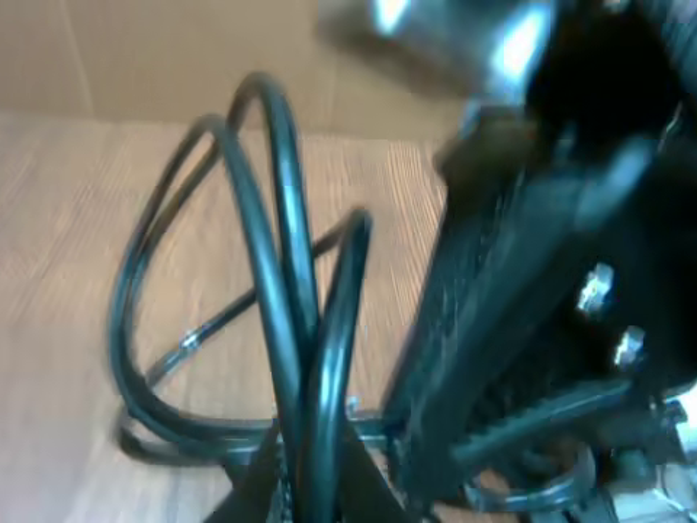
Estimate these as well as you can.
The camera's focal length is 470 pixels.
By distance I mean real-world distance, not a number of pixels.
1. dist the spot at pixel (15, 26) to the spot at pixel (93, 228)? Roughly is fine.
13 inches
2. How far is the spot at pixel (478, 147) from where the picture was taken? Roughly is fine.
5 inches
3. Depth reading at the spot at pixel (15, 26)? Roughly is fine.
25 inches
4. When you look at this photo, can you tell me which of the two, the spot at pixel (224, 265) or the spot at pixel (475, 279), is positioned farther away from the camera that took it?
The spot at pixel (224, 265)
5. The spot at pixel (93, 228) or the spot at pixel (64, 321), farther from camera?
The spot at pixel (93, 228)
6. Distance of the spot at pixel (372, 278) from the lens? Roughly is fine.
23 inches
